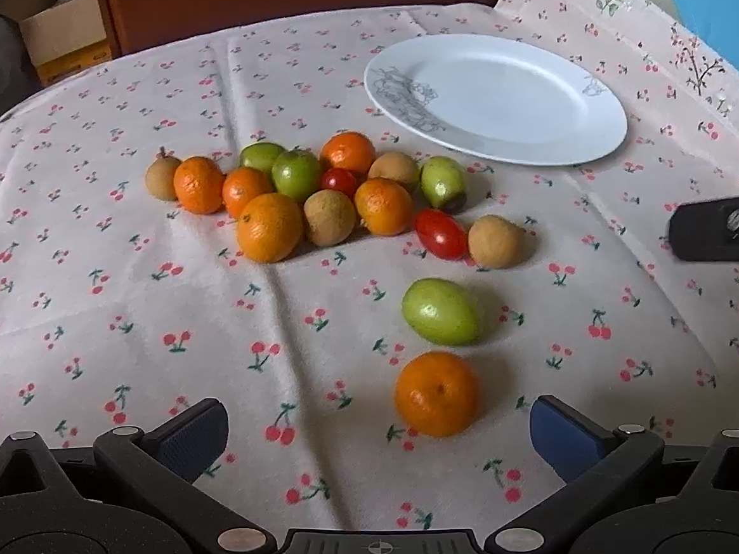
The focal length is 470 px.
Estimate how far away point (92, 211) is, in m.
0.262
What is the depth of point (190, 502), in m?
0.069
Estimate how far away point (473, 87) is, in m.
0.350
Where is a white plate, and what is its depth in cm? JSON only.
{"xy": [499, 99], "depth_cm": 34.0}
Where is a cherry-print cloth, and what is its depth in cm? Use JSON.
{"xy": [94, 305], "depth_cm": 21.5}
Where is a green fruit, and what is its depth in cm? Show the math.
Location: (439, 308)
Endpoints: (401, 311), (478, 311)
Size in pixels = 478 − 401 = 77 px
Actual size ≈ 3.3 cm
Distance from the camera = focal length × actual size / size in pixels = 470 × 3.3 / 77 = 20.1 cm
